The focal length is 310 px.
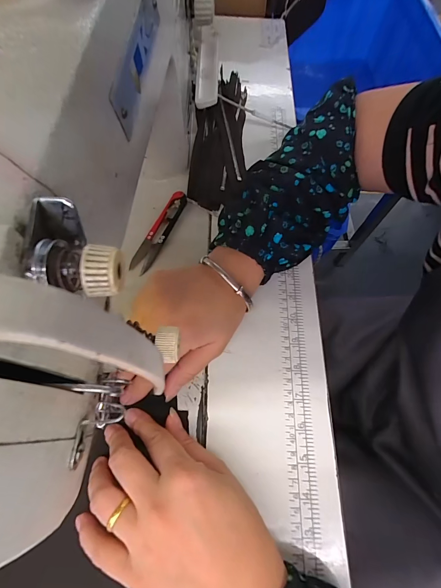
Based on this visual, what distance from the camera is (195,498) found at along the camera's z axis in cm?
19.1

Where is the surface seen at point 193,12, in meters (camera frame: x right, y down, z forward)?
(-0.026, -0.265, 0.288)

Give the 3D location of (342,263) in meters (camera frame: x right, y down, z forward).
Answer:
(0.454, -0.115, 1.144)

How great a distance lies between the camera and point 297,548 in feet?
0.772

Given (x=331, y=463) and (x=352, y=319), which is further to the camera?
(x=352, y=319)

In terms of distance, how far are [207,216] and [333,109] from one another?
6.42 inches

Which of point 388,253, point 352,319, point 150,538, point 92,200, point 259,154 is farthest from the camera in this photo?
point 388,253

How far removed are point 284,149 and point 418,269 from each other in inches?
37.91

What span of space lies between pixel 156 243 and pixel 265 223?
0.123m

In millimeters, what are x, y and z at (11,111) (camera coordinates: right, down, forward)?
(-66, -57, 96)

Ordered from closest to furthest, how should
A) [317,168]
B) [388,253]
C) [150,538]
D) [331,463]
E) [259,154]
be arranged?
[150,538]
[331,463]
[317,168]
[259,154]
[388,253]

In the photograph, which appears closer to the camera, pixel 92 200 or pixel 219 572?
pixel 92 200

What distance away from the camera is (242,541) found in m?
0.192

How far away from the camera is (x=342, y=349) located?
445 mm

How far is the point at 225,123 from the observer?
1.280ft

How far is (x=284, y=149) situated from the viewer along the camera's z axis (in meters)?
0.313

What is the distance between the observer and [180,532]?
0.185 m

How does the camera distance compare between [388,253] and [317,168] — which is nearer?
[317,168]

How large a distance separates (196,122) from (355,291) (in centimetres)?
92.4

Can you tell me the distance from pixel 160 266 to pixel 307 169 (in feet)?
0.573

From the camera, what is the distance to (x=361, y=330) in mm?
459

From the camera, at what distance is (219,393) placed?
277 mm

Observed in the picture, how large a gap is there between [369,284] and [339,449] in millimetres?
855
